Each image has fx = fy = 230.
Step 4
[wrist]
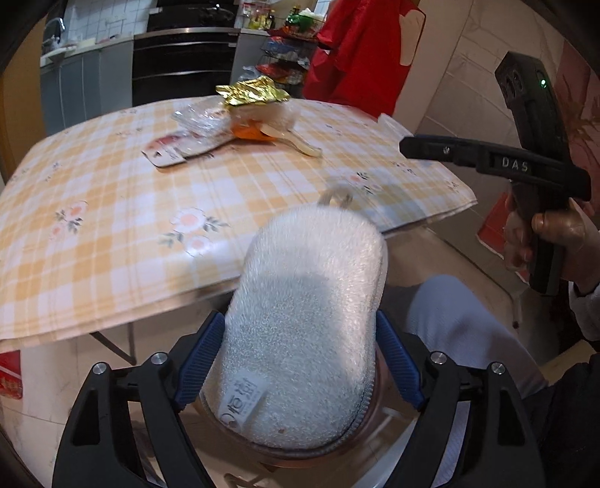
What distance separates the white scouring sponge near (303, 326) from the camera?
106 mm.
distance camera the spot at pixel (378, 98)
721 mm.
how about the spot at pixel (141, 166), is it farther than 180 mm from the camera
Yes.
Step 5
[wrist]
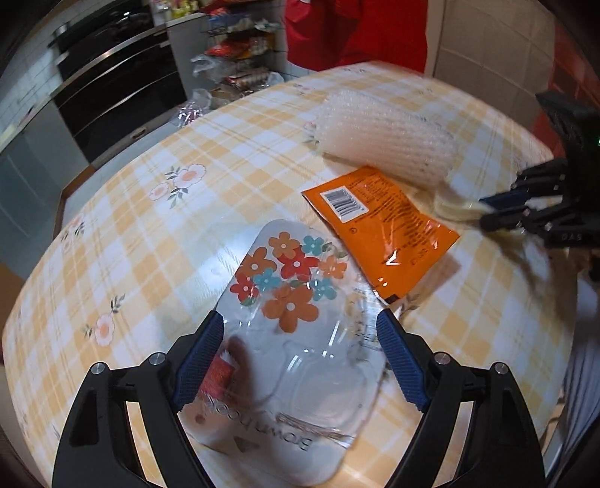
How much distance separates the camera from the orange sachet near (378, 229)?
159 mm.
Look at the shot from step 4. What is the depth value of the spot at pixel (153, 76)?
1216 mm.
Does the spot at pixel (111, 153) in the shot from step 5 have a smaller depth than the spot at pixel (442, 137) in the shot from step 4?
No.
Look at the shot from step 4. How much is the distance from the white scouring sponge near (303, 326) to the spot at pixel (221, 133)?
331 mm.
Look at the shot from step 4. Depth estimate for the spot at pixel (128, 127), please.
335 mm.
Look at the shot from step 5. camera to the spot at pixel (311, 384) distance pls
110 mm.
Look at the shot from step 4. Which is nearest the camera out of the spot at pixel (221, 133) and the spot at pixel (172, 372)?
The spot at pixel (172, 372).
